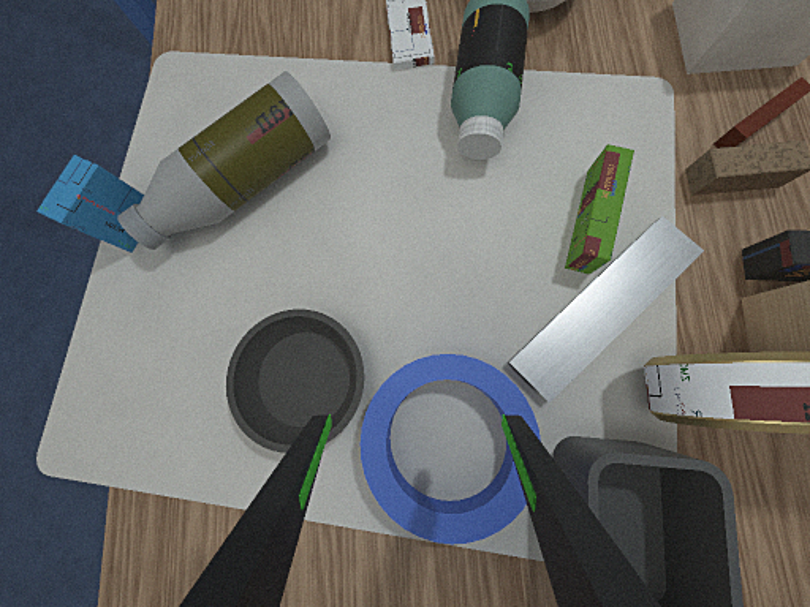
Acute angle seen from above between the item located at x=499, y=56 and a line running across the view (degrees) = 81
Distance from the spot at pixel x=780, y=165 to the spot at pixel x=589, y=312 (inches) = 6.1
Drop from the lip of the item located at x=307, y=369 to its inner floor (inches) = 0.7
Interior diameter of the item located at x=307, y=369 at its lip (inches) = 3.2
